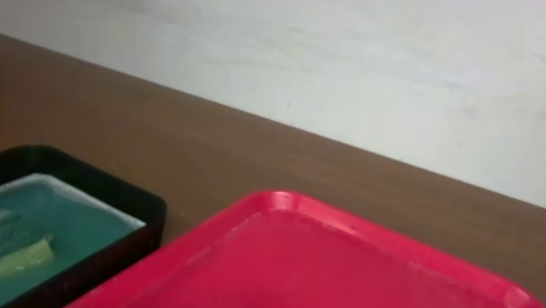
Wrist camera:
Which is at less depth: pixel <363, 143> or pixel <512, 269>? Answer: Pixel <512, 269>
What's the depth to pixel <494, 219>? Answer: ~50.7 centimetres
Tell me: pixel <337, 22> or pixel <2, 80>, which is nearer the camera? Answer: Pixel <337, 22>
Find the distance between pixel <363, 143> and pixel <515, 281>. Answer: ~30.7 centimetres
What's the z-distance of pixel <515, 281> from the camera? Answer: ~40.1 centimetres
